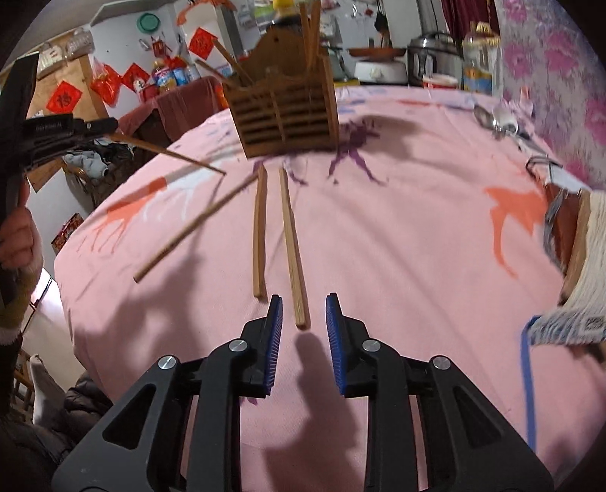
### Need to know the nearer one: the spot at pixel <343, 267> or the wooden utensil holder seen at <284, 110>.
That's the spot at pixel <343, 267>.

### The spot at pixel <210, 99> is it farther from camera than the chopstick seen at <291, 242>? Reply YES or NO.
YES.

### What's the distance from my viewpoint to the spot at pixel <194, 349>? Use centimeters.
The camera is 13.6 cm from the spot at pixel <194, 349>.

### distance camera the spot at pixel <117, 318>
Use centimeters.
Approximately 16.4 cm.

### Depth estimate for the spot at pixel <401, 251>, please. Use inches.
Around 6.4 in.

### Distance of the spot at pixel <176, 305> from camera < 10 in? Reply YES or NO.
YES.

